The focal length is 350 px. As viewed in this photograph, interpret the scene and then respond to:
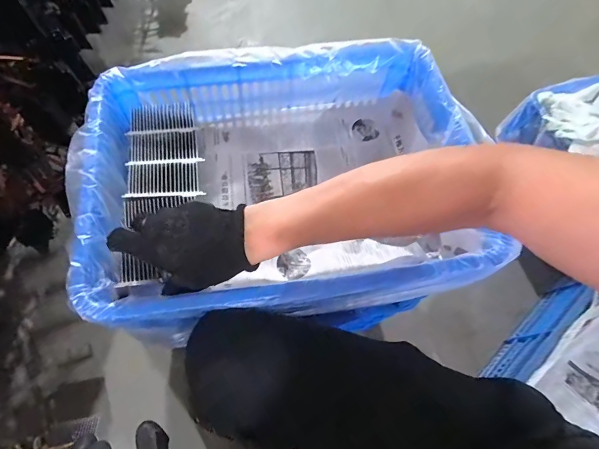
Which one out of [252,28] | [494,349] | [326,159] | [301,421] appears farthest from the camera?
[252,28]

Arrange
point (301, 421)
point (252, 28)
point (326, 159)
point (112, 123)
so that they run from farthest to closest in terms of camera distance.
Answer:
point (252, 28)
point (326, 159)
point (112, 123)
point (301, 421)

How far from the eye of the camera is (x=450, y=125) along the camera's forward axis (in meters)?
0.48

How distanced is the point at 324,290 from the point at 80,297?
0.838 feet

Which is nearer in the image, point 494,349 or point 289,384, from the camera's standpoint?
point 289,384

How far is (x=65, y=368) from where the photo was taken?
762mm

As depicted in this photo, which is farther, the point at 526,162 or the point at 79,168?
the point at 79,168

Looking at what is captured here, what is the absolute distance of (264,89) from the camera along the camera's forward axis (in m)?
0.53

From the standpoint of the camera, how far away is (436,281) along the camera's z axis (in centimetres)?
39.2

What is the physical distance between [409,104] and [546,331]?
560 mm

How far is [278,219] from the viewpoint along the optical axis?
1.031ft

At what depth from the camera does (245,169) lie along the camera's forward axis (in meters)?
0.56

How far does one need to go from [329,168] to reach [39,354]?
790mm

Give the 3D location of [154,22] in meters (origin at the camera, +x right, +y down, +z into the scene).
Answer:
(-0.557, -0.773, 1.283)

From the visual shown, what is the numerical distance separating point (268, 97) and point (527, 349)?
740mm

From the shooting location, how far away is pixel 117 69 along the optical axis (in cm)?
46.5

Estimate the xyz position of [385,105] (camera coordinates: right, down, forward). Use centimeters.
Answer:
(14.1, -19.9, 59.1)

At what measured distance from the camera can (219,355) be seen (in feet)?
1.28

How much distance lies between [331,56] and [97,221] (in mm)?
385

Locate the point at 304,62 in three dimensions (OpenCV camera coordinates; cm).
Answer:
(0.6, -23.1, 49.5)

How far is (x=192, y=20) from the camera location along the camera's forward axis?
1.30 metres

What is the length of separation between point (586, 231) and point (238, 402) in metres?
0.35

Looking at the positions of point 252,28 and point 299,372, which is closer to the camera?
point 299,372
